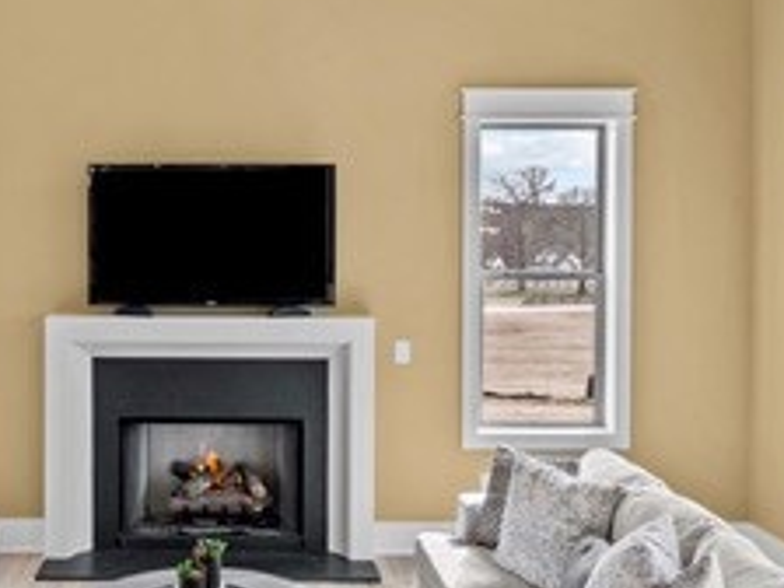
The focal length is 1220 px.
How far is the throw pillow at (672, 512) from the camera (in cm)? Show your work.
Edges: (622, 498), (720, 533)
Actual span: about 36.4 cm
Apparent span = sqrt((720 - 622)^2 + (533 - 498)^2) = 104 px
Distance = focal length * actual span / apparent span = 1220 * 36.4 / 104 = 427.0 cm
